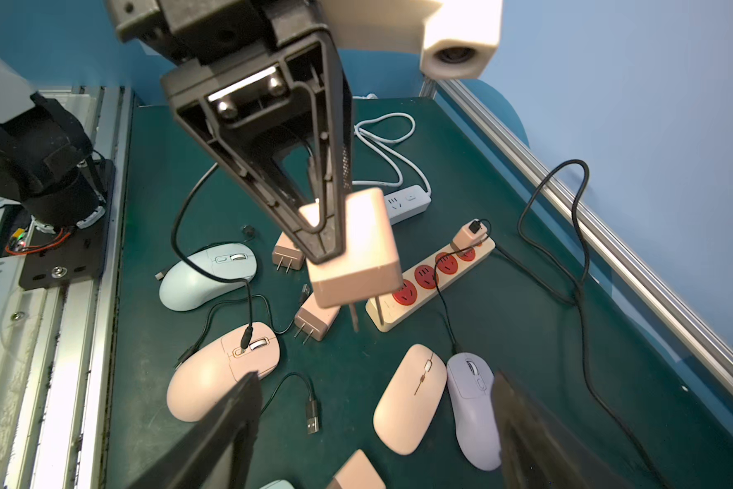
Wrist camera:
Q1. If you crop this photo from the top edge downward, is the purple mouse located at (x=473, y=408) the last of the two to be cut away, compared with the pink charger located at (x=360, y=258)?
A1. yes

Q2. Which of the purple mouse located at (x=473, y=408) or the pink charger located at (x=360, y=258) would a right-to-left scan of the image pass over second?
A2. the pink charger

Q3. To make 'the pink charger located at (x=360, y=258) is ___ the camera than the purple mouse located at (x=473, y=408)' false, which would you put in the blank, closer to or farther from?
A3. farther from

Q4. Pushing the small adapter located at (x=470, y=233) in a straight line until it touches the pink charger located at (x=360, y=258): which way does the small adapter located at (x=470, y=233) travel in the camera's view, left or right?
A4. left

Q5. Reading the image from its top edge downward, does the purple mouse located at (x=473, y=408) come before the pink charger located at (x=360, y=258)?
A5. no

